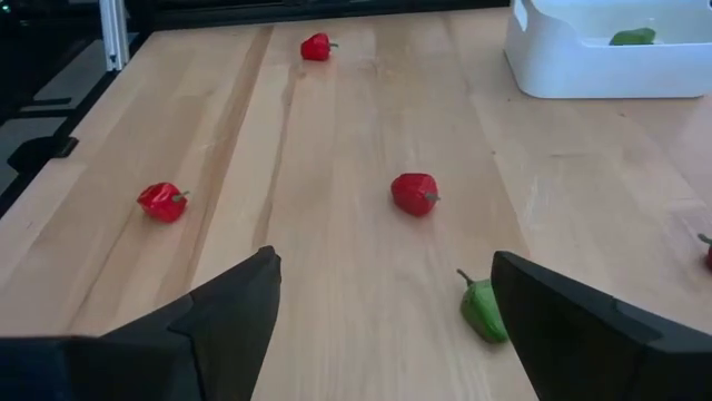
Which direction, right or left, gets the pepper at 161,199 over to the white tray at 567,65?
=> right
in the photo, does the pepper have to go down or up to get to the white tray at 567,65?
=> up
